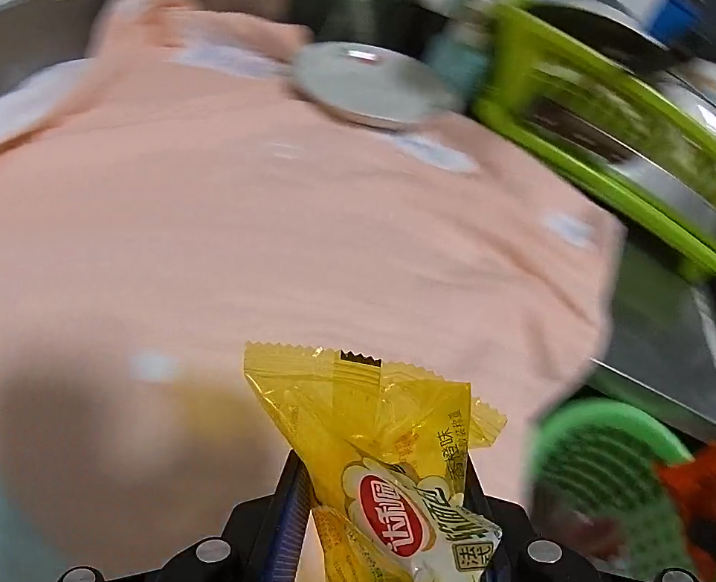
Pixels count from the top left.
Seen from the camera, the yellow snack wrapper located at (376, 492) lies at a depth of nine centimetres.
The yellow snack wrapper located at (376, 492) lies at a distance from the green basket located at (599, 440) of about thirty-six centimetres.
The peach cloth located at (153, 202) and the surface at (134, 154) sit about seven centimetres from each other.
